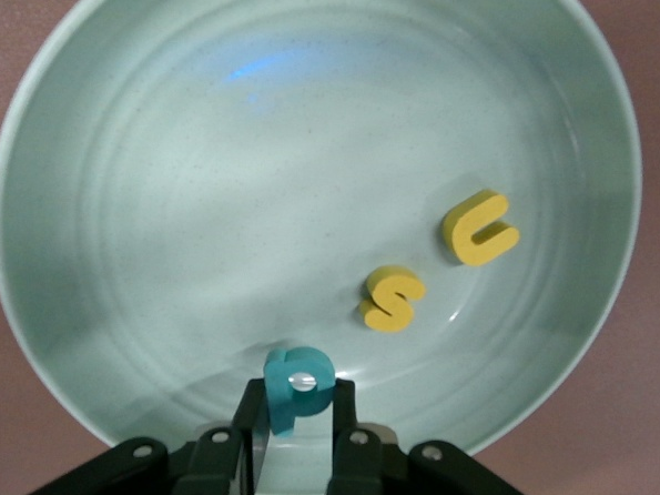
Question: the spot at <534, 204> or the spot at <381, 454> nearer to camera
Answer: spot at <381, 454>

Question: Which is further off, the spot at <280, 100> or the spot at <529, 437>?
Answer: spot at <529, 437>

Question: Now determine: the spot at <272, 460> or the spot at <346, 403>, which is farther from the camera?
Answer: spot at <272, 460>

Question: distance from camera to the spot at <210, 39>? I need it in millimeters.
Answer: 118

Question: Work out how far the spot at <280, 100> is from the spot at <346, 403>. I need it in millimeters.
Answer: 99

